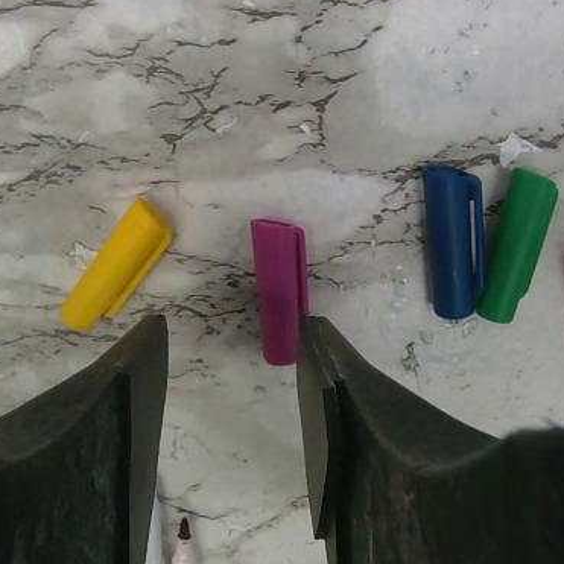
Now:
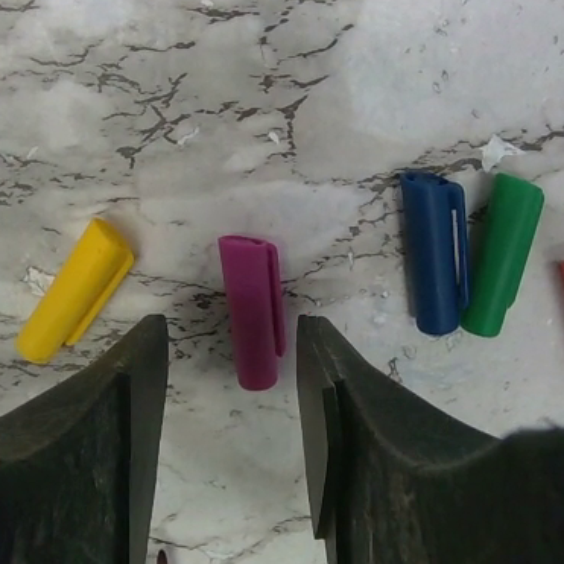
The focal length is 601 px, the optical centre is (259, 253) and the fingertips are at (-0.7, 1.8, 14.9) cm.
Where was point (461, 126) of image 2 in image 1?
[481, 124]
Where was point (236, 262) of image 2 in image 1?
[266, 244]
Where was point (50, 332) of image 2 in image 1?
[91, 304]
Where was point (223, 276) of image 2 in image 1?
[253, 257]
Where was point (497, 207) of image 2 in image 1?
[513, 201]
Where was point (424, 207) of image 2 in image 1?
[444, 198]
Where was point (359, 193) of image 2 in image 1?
[383, 184]
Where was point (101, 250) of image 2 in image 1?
[142, 228]
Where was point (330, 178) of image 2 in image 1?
[356, 168]
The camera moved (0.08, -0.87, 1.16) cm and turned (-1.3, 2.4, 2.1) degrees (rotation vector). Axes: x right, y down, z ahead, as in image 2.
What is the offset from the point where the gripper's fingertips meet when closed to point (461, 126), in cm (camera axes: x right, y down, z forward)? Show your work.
Match in image 1: (481, 124)
Lens distortion: small
Without the rotation = (481, 124) rotated by (1.3, -2.4, -2.1) degrees = (449, 104)
Shift in y = 104 - 126 = -22 px
Pixels from centre = 104 - 253 = -149 px
Depth = (focal length * move down - pixels from centre * move ahead) / shift = (601 * (-0.87) - (-149) * 1.16) / (-22) = (-522.87 - (-172.84)) / (-22) = -350.03 / (-22) = 15.9 cm
Right of the camera = (x - centre x) * depth / focal length = (461 - 259) * 15.9 / 601 = 5.3 cm
Down from the camera = (y - centre y) * depth / focal length = (126 - 253) * 15.9 / 601 = -3.4 cm
Offset = (right, down, depth) - fingertips = (5.3, -3.4, 15.9) - (-0.7, 1.8, 14.9) = (6.0, -5.2, 1.0) cm
Would closing now pinch that exact spot? no
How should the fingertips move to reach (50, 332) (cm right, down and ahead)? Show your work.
Match in image 1: (91, 304)
Lens distortion: small
Without the rotation = (91, 304) rotated by (1.3, -2.4, -2.1) degrees = (66, 297)
Shift in y = 297 - 332 = -35 px
Pixels from centre = 297 - 253 = 44 px
Depth = (focal length * move down - pixels from centre * move ahead) / shift = (601 * (-0.87) - 44 * 1.16) / (-35) = (-522.87 - 51.04) / (-35) = -573.91 / (-35) = 16.4 cm
Right of the camera = (x - centre x) * depth / focal length = (50 - 259) * 16.4 / 601 = -5.7 cm
Down from the camera = (y - centre y) * depth / focal length = (332 - 253) * 16.4 / 601 = 2.2 cm
Offset = (right, down, depth) - fingertips = (-5.7, 2.2, 16.4) - (-0.7, 1.8, 14.9) = (-5.0, 0.4, 1.5) cm
Would closing now pinch that exact spot? no
